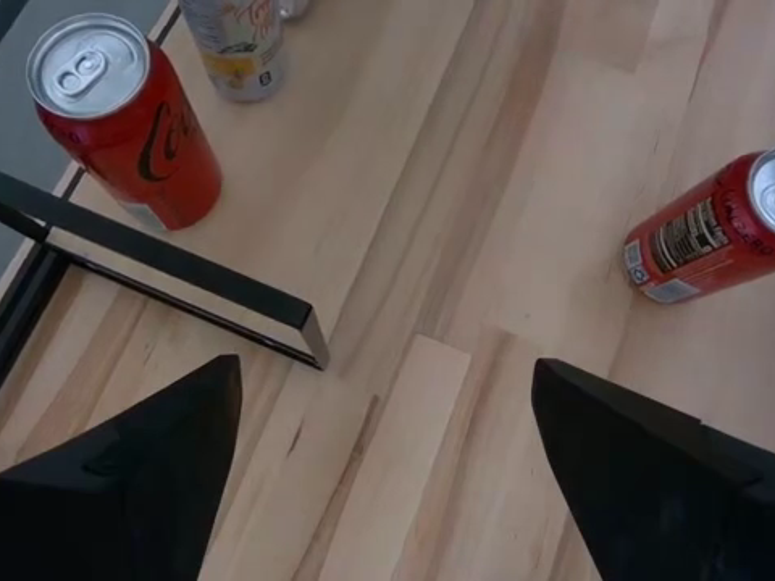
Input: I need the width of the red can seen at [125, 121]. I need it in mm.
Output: 62
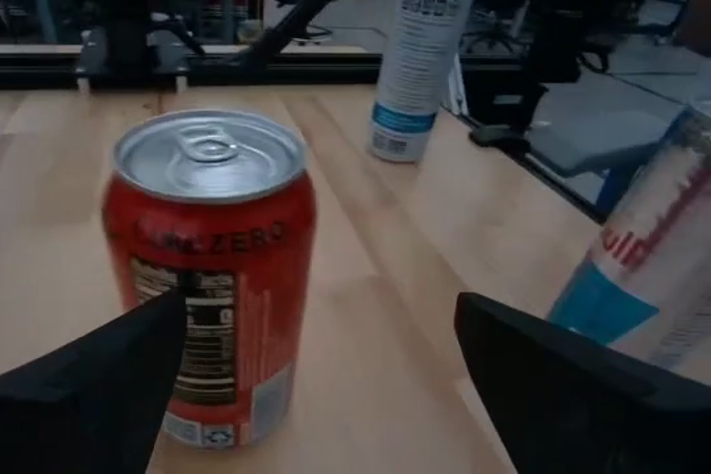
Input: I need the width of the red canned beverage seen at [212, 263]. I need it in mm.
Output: 55
